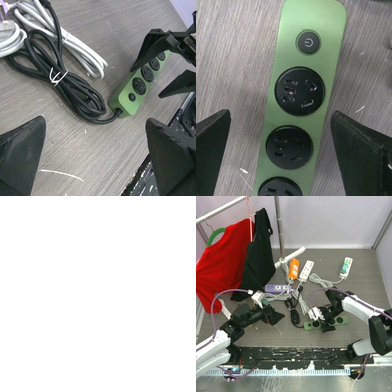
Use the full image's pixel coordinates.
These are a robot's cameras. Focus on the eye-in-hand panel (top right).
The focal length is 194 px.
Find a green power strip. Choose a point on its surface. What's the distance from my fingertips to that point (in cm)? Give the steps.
Where the fingertips would meet: pixel (278, 114), depth: about 14.9 cm
Green power strip: pixel (305, 21), depth: about 13.2 cm
Forward = object depth - fingertip depth = 13.2 - 14.9 = -1.7 cm
Right of the fingertips: about 1.9 cm
Down from the fingertips: about -6.6 cm
Straight-line distance = sqrt(forward^2 + right^2 + down^2) = sqrt((-1.7)^2 + 1.9^2 + (-6.6)^2) = 7.1 cm
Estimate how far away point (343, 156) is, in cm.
11.6
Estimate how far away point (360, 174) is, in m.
0.091
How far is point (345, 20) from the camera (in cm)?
13.1
